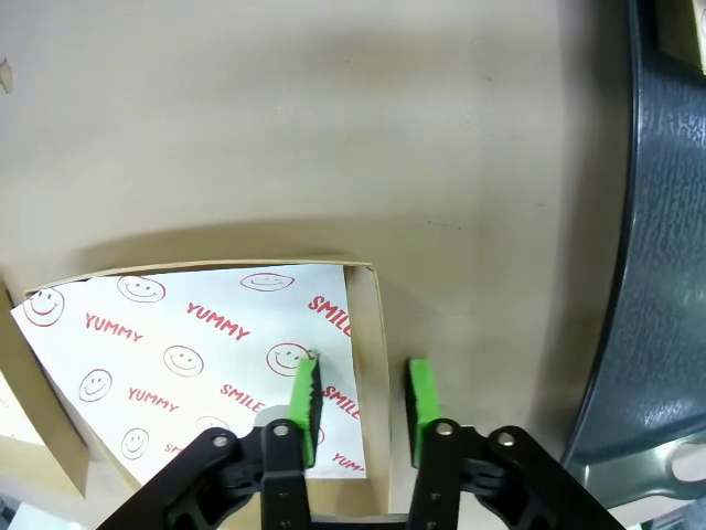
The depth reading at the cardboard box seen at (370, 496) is 18 centimetres.
